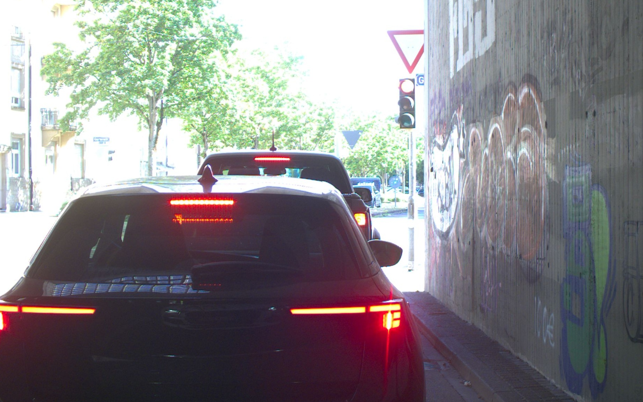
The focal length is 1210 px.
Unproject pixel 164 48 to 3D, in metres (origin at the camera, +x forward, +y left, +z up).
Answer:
(56.74, 7.38, 7.10)

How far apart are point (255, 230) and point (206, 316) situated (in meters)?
0.57

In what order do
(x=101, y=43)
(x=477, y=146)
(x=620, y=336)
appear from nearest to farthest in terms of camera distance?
(x=620, y=336)
(x=477, y=146)
(x=101, y=43)

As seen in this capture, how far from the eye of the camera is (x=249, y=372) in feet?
14.1

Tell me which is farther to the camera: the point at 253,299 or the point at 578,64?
the point at 578,64

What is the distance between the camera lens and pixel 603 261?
23.9ft

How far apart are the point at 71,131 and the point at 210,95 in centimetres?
839

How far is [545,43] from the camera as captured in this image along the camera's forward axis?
9026 millimetres

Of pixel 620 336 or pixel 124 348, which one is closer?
pixel 124 348

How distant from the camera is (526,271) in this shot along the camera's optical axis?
32.0ft

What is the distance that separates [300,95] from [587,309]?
70.5m

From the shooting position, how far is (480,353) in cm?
1030

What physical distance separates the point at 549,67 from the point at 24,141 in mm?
52605

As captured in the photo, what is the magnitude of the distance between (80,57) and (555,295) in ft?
162

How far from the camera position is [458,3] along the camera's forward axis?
1372cm

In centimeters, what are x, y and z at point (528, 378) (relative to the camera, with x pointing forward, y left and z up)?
(892, -152, -130)

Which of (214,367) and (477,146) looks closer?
(214,367)

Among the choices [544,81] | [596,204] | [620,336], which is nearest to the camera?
[620,336]

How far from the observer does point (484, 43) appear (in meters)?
11.7

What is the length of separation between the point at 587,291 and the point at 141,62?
53.5 m

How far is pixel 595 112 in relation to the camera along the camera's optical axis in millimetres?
7483

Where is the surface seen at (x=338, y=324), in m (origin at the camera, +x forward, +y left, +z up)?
(4.42, -0.06, -0.45)

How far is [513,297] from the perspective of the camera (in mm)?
10356
